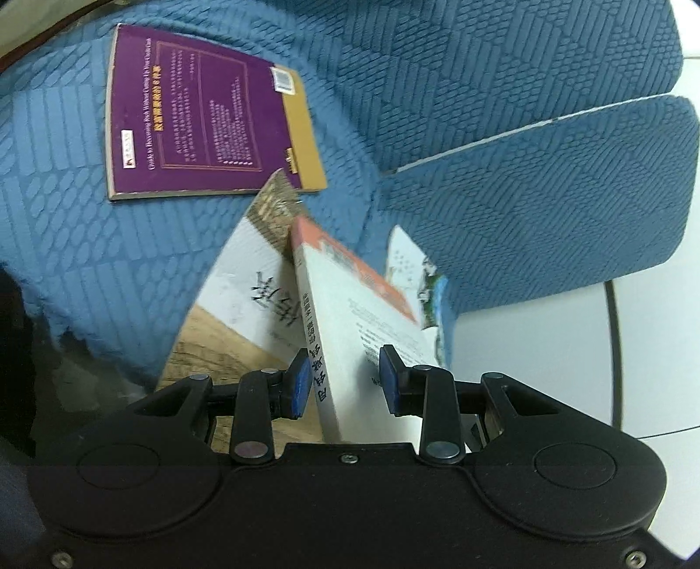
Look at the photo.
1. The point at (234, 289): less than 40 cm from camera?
yes
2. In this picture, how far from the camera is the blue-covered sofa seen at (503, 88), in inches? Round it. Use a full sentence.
Relative to the camera, the blue-covered sofa seen at (503, 88) sits at a depth of 13 in.
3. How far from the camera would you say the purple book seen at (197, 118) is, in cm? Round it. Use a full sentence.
Relative to the camera, the purple book seen at (197, 118) sits at a depth of 22 cm.
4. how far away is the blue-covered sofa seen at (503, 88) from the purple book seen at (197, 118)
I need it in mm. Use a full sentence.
As the crow flies, the purple book seen at (197, 118) to the blue-covered sofa seen at (503, 88) is 361 mm.
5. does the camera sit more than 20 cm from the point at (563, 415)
no
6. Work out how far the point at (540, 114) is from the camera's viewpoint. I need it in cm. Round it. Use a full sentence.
Along the camera's viewing axis, the point at (540, 114) is 34 cm out.
